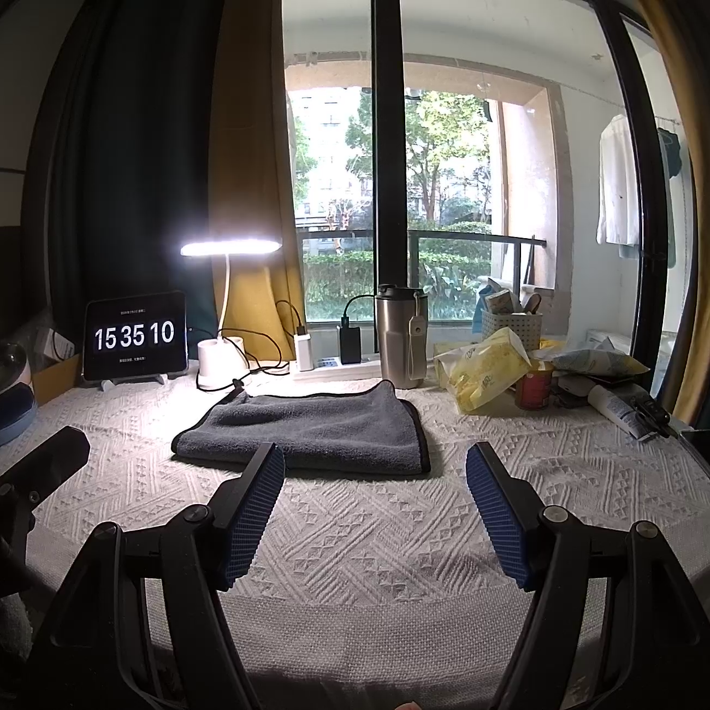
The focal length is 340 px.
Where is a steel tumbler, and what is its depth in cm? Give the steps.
Pixel: (400, 342)
Edges: (401, 287), (401, 389)
Span in pixels = 389 - 287 = 102 px
True span ~ 16.6 cm
Depth = focal length * true span / span in pixels = 340 * 16.6 / 102 = 55.3 cm
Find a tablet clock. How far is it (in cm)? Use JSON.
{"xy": [135, 336], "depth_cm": 56.5}
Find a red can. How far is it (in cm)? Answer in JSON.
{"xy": [536, 385], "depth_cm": 43.9}
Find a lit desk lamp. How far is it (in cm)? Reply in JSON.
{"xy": [222, 361], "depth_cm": 58.2}
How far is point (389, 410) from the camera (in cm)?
43.7
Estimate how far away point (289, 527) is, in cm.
25.5
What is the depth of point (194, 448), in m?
0.34
